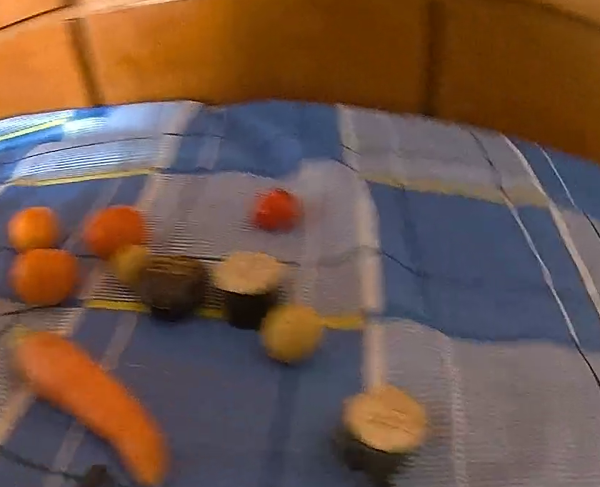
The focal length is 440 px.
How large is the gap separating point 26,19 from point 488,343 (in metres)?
0.574

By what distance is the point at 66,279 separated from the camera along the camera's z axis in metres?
0.234

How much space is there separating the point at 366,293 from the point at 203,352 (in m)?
0.092

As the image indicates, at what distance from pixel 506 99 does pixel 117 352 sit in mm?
477

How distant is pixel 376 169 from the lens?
36.2 centimetres

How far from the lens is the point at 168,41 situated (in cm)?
44.5

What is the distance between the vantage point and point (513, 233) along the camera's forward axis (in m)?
0.303

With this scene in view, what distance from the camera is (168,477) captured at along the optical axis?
152 millimetres

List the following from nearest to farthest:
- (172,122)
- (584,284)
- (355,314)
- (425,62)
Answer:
(355,314)
(584,284)
(172,122)
(425,62)

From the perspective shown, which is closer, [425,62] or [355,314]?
[355,314]

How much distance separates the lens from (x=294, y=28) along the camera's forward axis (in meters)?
0.435

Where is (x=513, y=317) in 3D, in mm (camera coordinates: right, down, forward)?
(127, 36, 237)

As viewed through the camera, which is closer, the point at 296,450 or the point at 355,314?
the point at 296,450

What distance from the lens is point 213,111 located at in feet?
1.487

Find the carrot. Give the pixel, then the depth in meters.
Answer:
(90, 405), 0.163 meters

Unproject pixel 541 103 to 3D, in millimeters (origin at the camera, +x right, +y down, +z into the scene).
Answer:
(287, -182, 450)

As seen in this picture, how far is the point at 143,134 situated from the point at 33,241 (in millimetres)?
172

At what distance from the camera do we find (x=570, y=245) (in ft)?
0.975
